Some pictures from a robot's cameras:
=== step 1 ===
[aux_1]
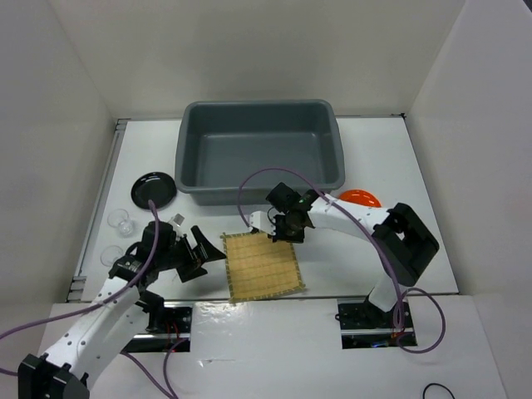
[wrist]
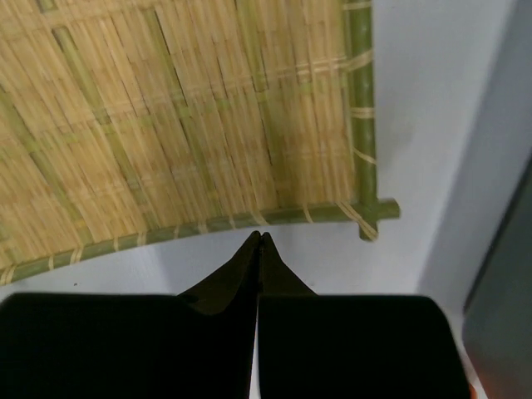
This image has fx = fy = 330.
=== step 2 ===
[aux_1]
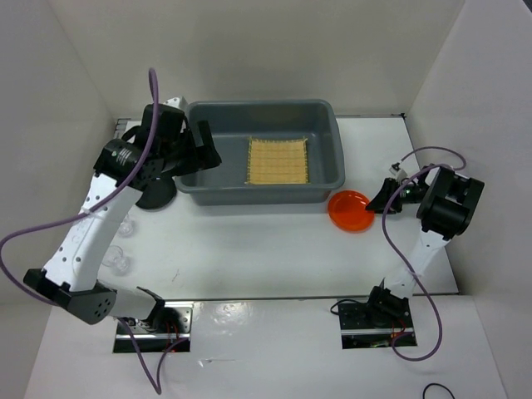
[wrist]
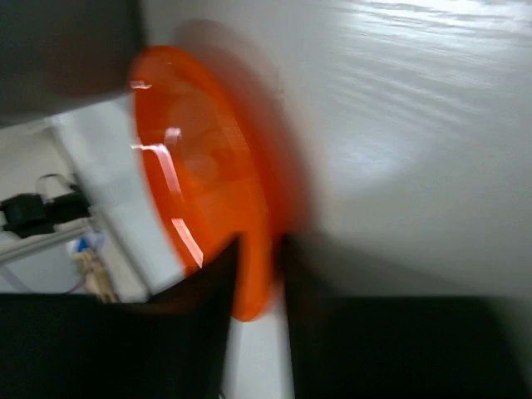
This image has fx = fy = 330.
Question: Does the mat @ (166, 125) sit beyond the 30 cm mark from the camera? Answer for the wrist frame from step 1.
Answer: no

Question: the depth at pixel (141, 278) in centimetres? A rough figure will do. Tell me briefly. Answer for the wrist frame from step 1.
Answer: Maybe 19 cm.

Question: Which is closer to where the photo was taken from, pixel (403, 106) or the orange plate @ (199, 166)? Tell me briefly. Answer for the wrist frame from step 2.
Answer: Pixel (403, 106), it seems.

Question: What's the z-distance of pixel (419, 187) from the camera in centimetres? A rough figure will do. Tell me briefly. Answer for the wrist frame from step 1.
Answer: Close to 17 cm.

